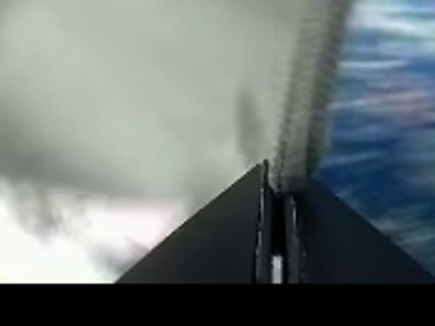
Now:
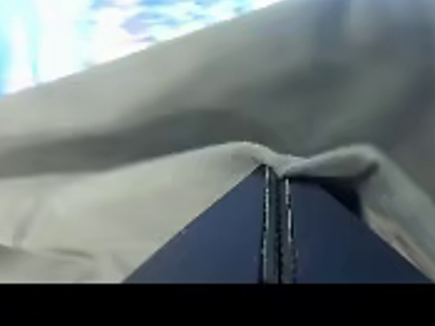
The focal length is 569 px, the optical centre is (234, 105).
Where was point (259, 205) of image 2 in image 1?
on the gripper
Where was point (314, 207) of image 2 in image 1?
on the gripper
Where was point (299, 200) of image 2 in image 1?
on the gripper
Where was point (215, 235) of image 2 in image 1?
on the gripper
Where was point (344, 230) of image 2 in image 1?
on the gripper
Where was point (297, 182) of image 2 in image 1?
on the gripper
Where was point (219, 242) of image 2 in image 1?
on the gripper
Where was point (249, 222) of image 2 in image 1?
on the gripper
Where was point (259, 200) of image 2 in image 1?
on the gripper
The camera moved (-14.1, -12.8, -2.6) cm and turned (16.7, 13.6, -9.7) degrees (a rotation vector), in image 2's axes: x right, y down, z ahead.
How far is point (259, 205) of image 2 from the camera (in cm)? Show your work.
Match in image 1: it moves with the camera, so can't triangulate
Depth by eye ≈ 14.3 cm
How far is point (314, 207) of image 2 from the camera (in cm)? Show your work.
Match in image 1: it moves with the camera, so can't triangulate
Depth by eye ≈ 13.9 cm
